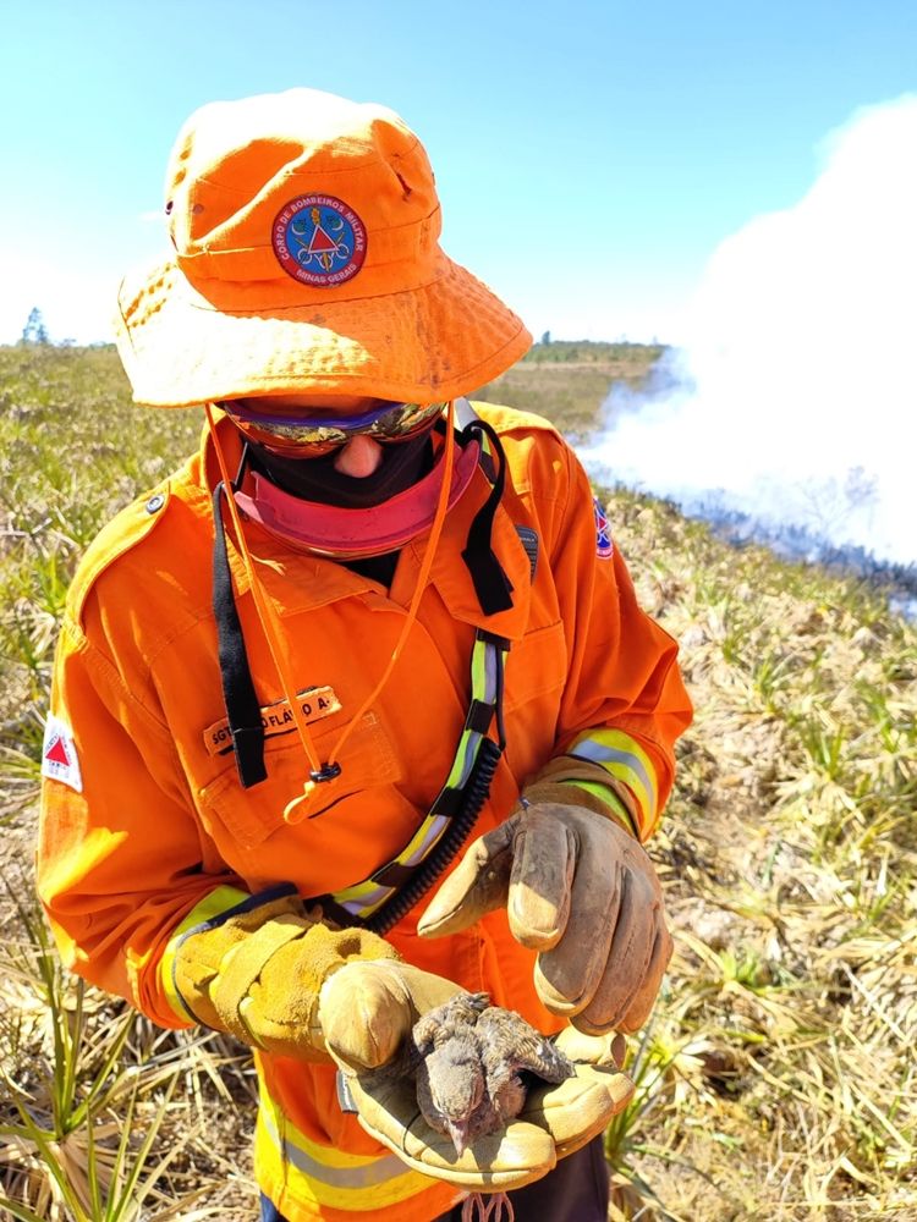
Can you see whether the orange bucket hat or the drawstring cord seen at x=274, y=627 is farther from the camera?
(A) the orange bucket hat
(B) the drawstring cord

B

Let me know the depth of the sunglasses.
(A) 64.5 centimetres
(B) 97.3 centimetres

A

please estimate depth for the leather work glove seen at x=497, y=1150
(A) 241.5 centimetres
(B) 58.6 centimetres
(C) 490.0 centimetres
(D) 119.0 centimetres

B

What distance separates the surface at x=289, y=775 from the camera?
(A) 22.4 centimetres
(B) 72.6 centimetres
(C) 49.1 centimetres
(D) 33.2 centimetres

B

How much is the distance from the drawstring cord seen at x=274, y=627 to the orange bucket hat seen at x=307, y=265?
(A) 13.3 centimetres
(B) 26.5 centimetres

B

